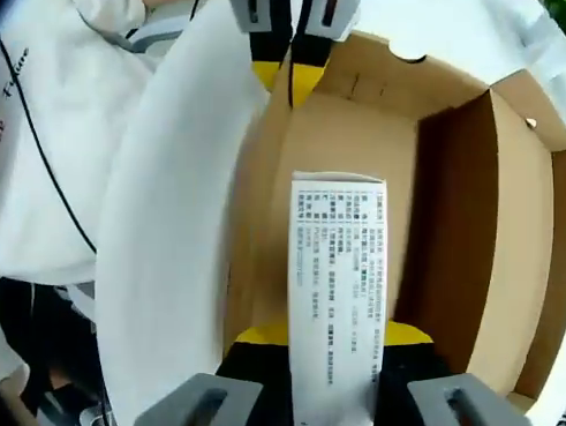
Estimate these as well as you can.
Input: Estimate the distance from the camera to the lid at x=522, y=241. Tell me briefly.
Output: 11.8 cm, roughly.
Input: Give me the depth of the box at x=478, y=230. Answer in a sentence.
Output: It's roughly 12.9 cm from the lens.
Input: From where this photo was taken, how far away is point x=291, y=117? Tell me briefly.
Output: Close to 20.9 cm.
